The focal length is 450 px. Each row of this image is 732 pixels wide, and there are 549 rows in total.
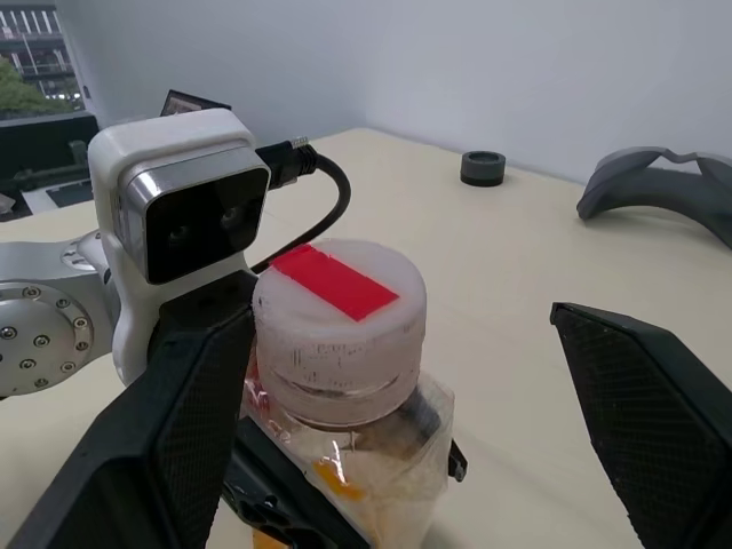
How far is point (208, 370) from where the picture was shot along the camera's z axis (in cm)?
7.3

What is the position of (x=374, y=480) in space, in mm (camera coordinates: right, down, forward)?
(2, 51, 112)

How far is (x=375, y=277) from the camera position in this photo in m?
0.114

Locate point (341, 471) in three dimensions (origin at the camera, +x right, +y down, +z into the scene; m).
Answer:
(-0.006, 0.049, 0.111)

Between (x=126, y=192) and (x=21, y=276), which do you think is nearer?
(x=126, y=192)

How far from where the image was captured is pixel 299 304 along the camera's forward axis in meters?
0.105

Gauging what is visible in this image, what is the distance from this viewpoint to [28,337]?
19.2 centimetres

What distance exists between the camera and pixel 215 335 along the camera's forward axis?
7.9 centimetres

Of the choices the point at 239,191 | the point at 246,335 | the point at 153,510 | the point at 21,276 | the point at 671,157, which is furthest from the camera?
the point at 671,157

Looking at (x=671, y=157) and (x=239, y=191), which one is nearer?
(x=239, y=191)

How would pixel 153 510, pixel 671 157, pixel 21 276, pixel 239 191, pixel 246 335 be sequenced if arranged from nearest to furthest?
pixel 153 510 → pixel 246 335 → pixel 239 191 → pixel 21 276 → pixel 671 157

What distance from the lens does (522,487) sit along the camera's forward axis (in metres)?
0.258

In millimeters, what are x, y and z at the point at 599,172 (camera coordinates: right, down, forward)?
(270, -119, 513)

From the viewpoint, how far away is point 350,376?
101 mm

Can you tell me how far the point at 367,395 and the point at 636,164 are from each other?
513 mm

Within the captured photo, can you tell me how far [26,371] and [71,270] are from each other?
0.160ft

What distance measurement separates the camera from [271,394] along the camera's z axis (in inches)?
4.41

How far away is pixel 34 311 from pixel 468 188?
0.571 metres

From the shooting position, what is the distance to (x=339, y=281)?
4.42 inches

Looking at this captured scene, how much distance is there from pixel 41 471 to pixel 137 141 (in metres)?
0.260

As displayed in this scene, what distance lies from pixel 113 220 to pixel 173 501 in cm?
10.0

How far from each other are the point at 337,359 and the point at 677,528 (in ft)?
0.209

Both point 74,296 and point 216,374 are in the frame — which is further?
point 74,296
